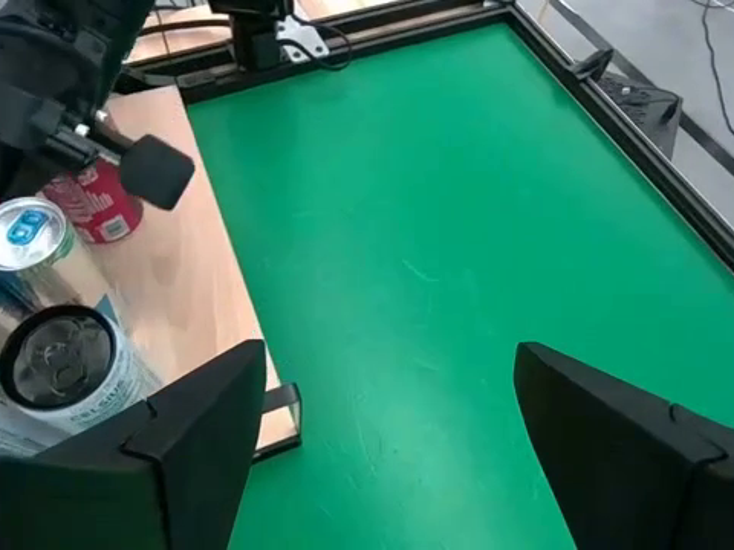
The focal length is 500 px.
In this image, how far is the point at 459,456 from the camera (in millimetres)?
424

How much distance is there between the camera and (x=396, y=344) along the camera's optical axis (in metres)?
0.469

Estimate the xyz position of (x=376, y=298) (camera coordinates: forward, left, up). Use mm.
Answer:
(490, -9, -23)

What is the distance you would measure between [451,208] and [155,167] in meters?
0.337

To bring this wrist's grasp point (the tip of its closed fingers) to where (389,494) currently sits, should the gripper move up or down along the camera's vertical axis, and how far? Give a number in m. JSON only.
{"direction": "down", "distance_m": 0.160}

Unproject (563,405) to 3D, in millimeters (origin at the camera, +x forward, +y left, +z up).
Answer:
(87, -34, -23)

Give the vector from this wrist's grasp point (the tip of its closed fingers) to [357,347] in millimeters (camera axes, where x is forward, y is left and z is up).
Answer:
(354, 16, -49)

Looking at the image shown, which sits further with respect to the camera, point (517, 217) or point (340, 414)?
point (517, 217)

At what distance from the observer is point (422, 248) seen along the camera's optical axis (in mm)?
523

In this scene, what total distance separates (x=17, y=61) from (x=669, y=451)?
29.5 cm

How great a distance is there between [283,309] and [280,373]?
2.48 inches

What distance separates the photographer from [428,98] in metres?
0.631

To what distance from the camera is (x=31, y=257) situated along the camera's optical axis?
0.924 feet

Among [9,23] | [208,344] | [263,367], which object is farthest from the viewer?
[208,344]

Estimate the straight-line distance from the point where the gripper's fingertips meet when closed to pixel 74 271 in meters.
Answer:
0.277

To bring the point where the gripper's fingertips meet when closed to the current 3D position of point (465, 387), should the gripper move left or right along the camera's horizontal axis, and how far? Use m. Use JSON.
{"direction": "right", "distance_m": 0.083}

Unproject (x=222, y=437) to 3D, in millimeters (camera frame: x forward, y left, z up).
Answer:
(78, 23, -26)

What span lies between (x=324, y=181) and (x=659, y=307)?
1.231 ft

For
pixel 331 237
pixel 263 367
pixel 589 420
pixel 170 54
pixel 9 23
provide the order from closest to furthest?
1. pixel 589 420
2. pixel 263 367
3. pixel 9 23
4. pixel 331 237
5. pixel 170 54

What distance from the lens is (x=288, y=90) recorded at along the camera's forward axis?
2.006 ft

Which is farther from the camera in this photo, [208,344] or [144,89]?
[144,89]

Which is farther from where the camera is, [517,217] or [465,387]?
[517,217]

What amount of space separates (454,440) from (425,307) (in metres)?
0.127

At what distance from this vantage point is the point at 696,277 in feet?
1.781

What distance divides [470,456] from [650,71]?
2.258 meters

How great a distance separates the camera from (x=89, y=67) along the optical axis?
252mm

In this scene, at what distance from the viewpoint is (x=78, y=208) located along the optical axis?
37.8 centimetres
